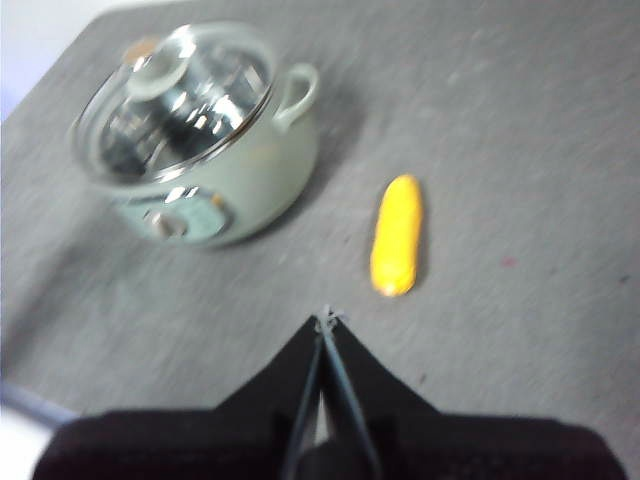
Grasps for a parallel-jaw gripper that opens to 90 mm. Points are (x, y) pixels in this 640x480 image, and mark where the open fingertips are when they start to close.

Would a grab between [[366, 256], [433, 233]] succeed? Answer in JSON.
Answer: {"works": true}

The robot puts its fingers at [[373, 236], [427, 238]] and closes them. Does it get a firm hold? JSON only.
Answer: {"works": true}

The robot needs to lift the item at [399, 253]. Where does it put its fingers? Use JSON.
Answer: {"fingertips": [[369, 237], [431, 237]]}

